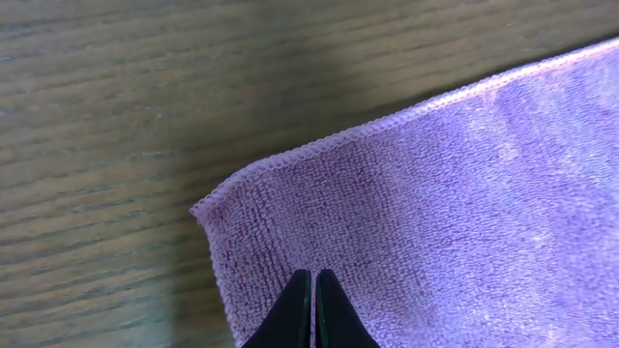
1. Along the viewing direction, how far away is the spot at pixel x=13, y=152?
The camera is 10.5 centimetres from the spot at pixel x=13, y=152.
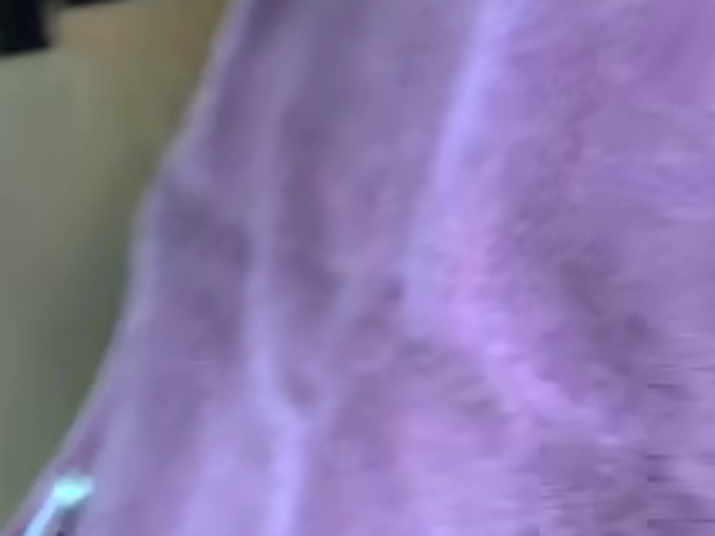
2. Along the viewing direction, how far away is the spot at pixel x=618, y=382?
The camera is 14.1 centimetres from the spot at pixel x=618, y=382.
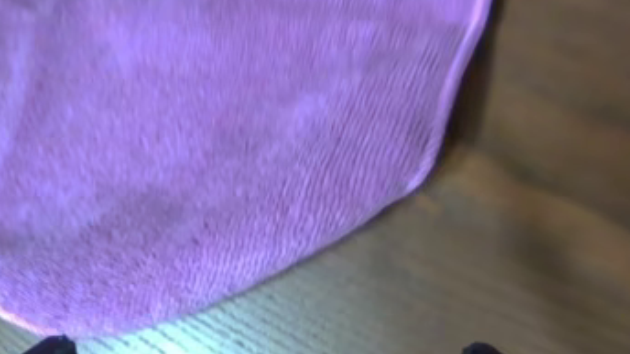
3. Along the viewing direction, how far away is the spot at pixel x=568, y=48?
The camera is 18.6 centimetres from the spot at pixel x=568, y=48.
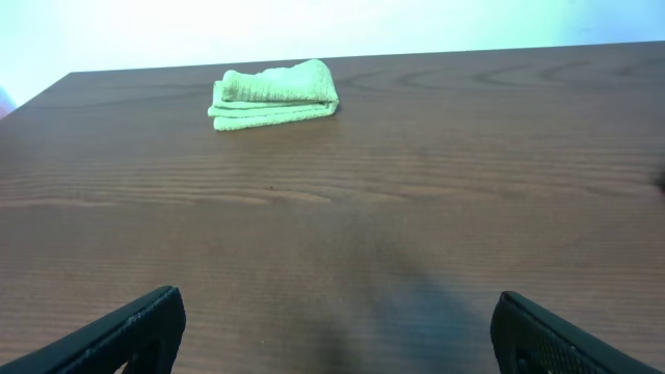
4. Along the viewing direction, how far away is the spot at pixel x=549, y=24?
The camera is 56.5 centimetres from the spot at pixel x=549, y=24.
